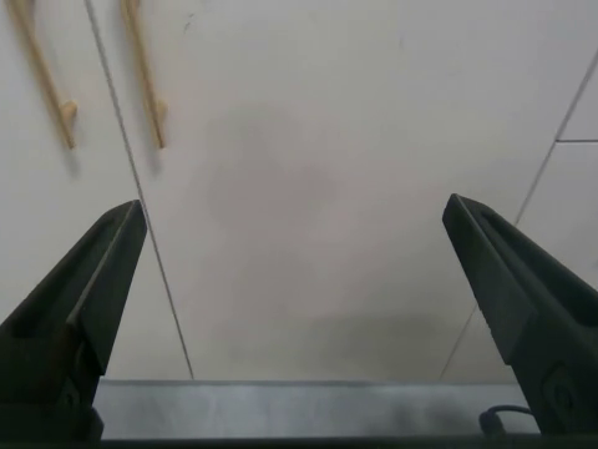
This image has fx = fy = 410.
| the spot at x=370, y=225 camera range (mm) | 451 |
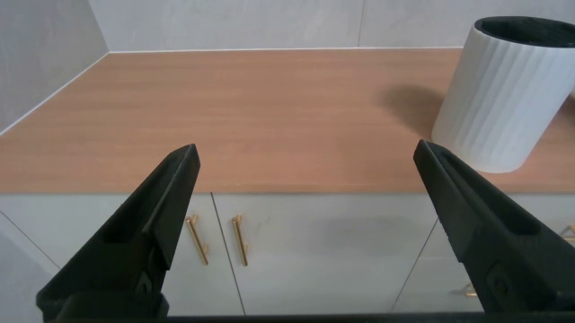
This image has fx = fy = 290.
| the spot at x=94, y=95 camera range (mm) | 690 |
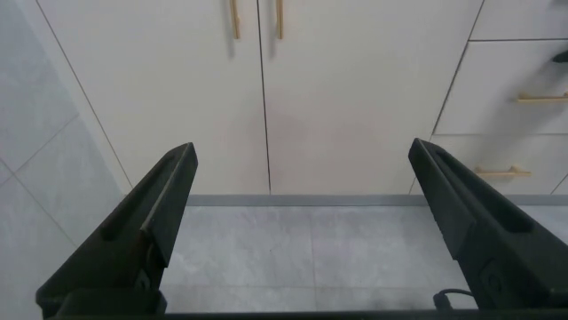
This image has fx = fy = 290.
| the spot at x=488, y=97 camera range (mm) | 648 |
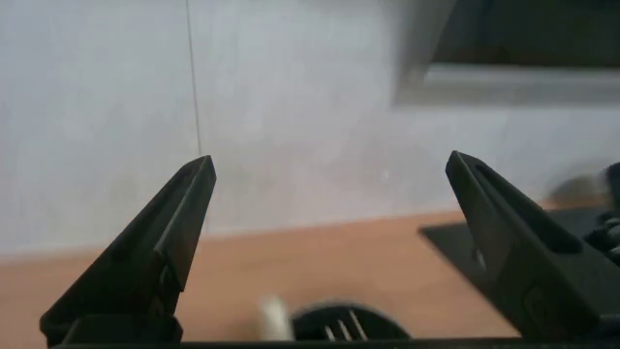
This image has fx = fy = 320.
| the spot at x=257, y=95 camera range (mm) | 651 |
